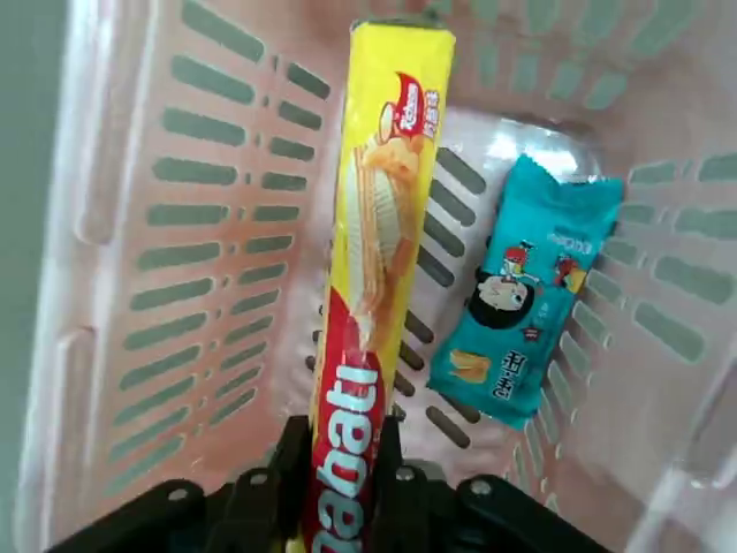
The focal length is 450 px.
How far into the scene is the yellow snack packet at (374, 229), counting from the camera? approximately 10.6 centimetres
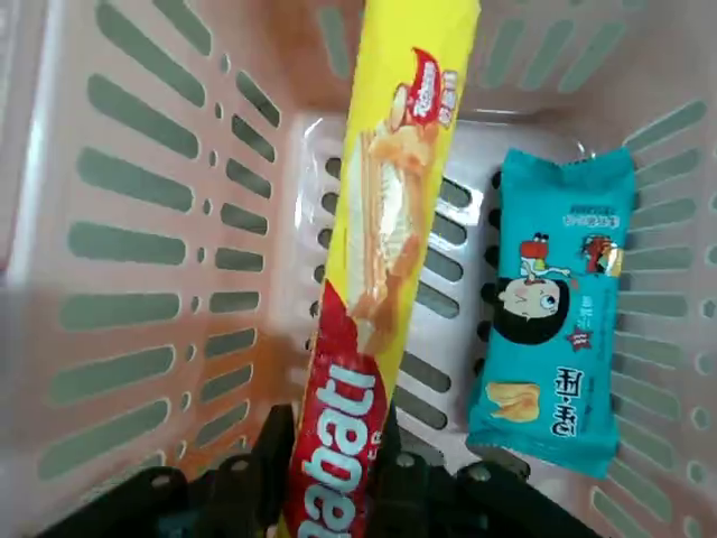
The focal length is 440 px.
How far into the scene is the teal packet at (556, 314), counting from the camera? approximately 17.6 centimetres
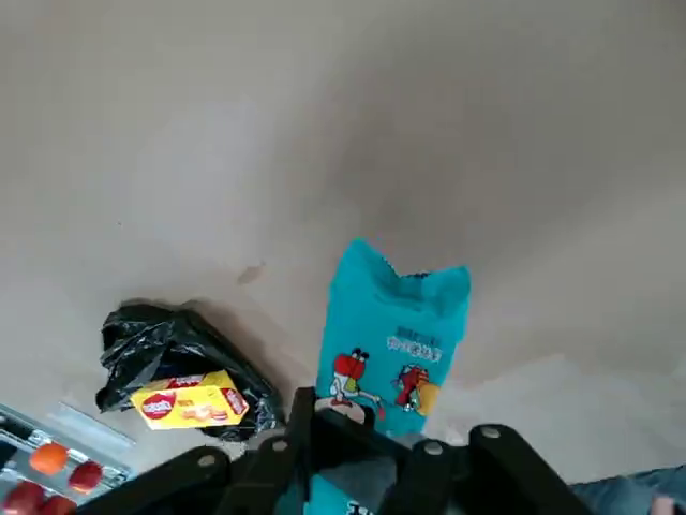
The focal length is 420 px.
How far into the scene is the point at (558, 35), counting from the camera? approximately 35.2 centimetres
